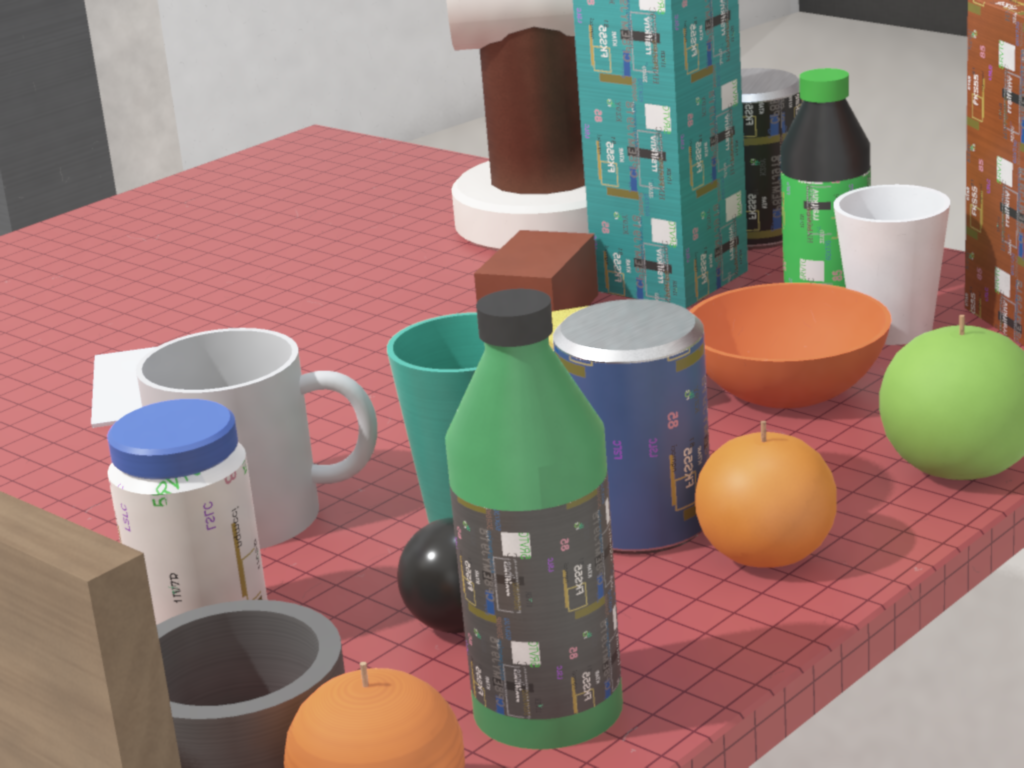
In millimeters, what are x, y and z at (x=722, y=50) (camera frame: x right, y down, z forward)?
(133, -210, 1264)

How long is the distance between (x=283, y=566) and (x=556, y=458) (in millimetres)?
263

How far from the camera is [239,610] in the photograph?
0.878 metres

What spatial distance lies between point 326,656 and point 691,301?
52.1 cm

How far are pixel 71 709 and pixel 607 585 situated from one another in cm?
29.5

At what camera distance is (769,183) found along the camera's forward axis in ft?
4.450

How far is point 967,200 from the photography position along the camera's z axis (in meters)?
1.221

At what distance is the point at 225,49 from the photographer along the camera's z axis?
3641 mm

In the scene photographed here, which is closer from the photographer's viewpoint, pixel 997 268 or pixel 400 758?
pixel 400 758

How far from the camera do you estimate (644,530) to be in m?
0.985

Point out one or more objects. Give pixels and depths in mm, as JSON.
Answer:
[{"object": "jar", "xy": [186, 504], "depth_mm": 896}, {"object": "bottle", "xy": [533, 537], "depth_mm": 805}]

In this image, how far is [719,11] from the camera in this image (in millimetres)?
1252

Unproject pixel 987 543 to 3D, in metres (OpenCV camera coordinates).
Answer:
(0.236, 0.079, 0.995)

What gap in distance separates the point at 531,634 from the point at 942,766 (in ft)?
3.948

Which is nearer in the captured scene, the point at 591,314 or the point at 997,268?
the point at 591,314

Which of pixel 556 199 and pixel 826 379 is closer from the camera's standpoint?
pixel 826 379

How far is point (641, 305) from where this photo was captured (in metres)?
1.002

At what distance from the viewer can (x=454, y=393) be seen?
3.209 feet
